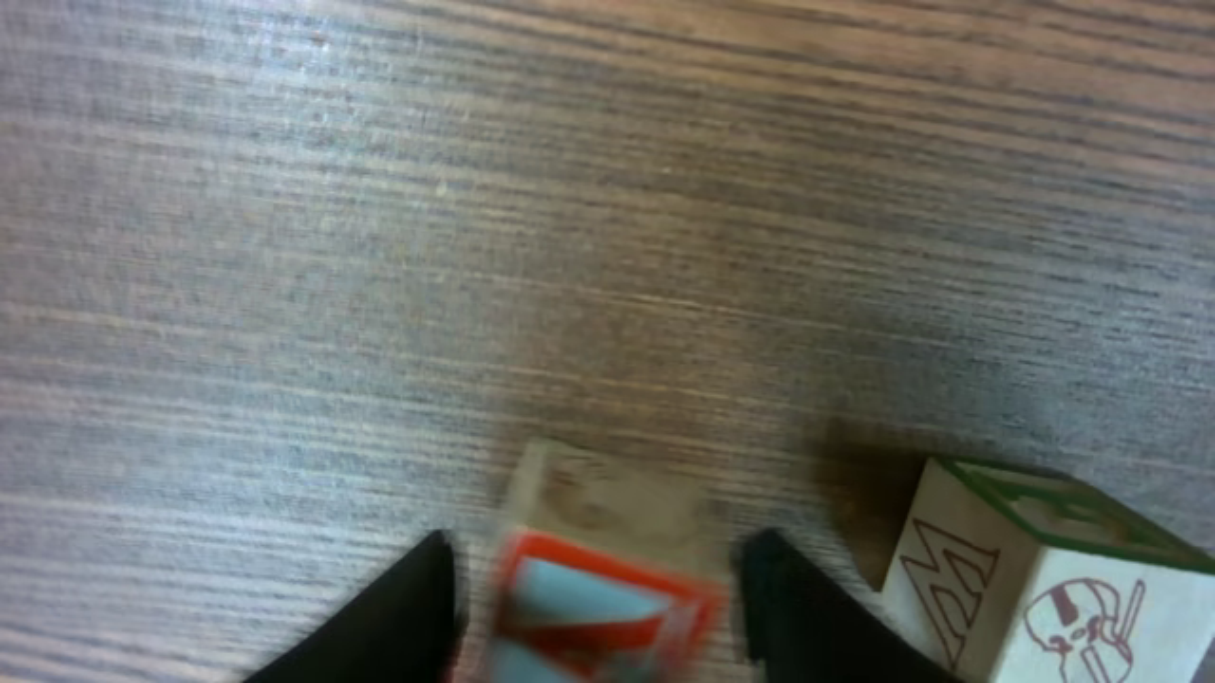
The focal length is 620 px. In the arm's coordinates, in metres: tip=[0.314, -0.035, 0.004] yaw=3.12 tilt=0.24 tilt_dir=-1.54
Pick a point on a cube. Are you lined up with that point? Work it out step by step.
Cube: pixel (1045, 590)
Going straight down, the gripper lands at: (604, 561)
Error right in the picture ≈ 0.059 m
Error up in the picture ≈ 0.004 m
Picture right, in the arm's axes = (cos(yaw), sin(yaw)) = (cos(3.12), sin(3.12)) = (-1.000, 0.022)
Picture up, in the arm's axes = (-sin(yaw), cos(yaw)) = (-0.022, -1.000)
Move = error right * picture right + error up * picture up = 0.059 * (-1.000, 0.022) + 0.004 * (-0.022, -1.000) = (-0.059, -0.003) m
New position = tip + move = (0.314, -0.035) + (-0.059, -0.003) = (0.255, -0.038) m
Length of the move = sqrt((-0.059)^2 + (-0.003)^2) = 0.059 m
Lined up (within 0.02 m)? 0.059 >= 0.02, so no
